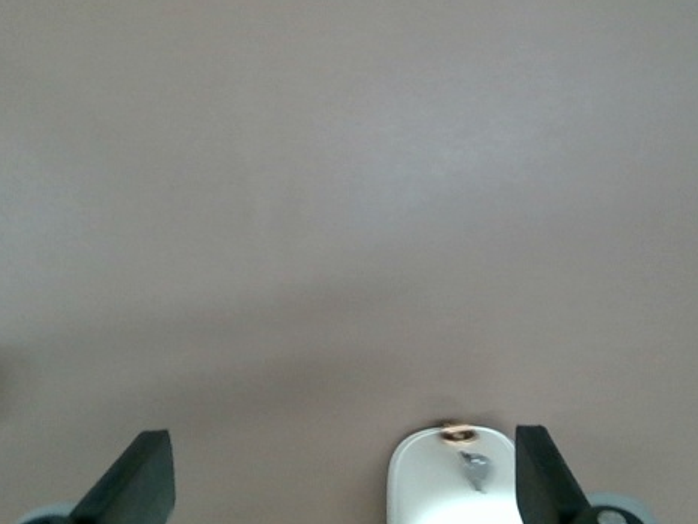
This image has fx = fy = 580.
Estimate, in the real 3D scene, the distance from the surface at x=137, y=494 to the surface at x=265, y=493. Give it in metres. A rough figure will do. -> Just about 0.56 metres.
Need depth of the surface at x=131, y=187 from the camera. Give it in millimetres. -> About 621 millimetres.
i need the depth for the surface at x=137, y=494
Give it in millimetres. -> 135 millimetres, roughly.
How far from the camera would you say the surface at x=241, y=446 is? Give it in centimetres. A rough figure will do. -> Estimated at 65 centimetres.
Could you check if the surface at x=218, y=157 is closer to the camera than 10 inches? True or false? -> false
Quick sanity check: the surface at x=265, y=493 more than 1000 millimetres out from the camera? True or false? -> false
